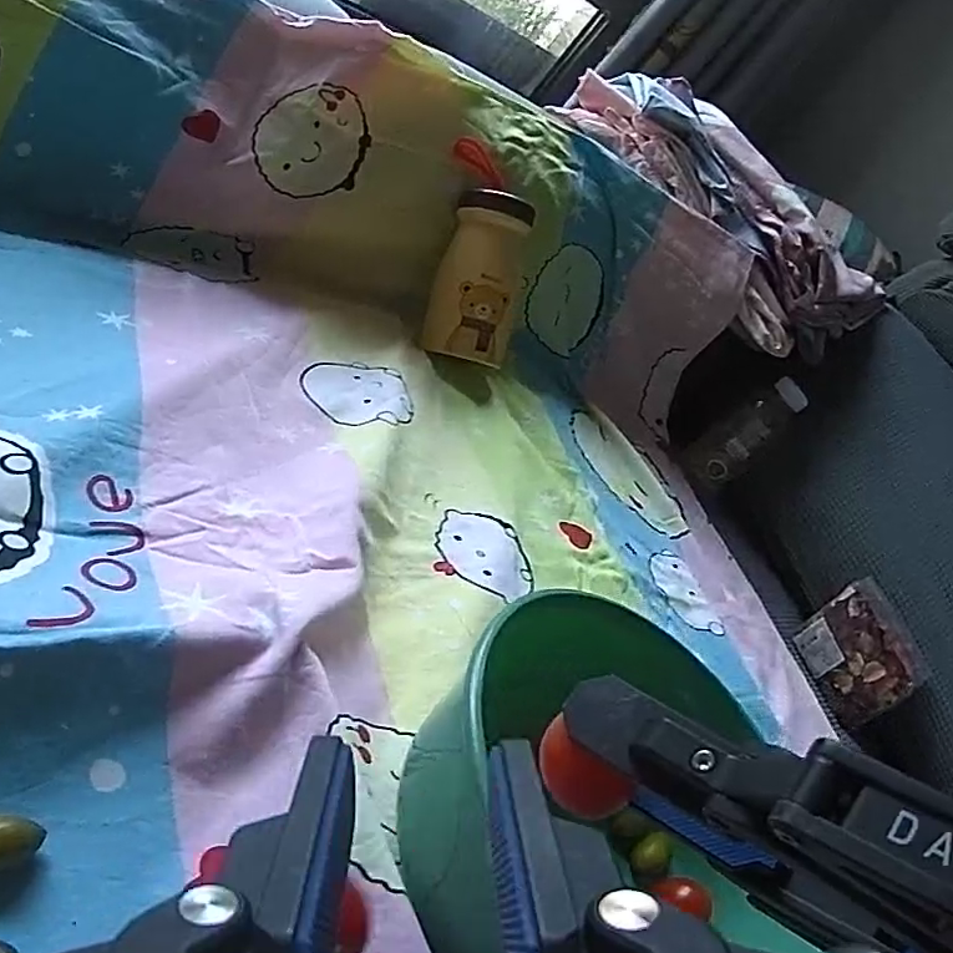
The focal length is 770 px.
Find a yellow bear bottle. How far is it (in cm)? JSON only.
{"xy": [476, 280], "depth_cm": 54.3}
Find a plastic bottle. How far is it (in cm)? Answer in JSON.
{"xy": [745, 429], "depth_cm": 75.8}
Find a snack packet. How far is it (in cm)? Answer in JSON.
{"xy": [863, 648], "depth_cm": 63.7}
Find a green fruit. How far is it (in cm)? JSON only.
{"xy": [0, 843], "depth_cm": 19.1}
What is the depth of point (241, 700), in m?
0.267
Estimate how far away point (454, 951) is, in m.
0.231
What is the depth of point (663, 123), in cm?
69.1
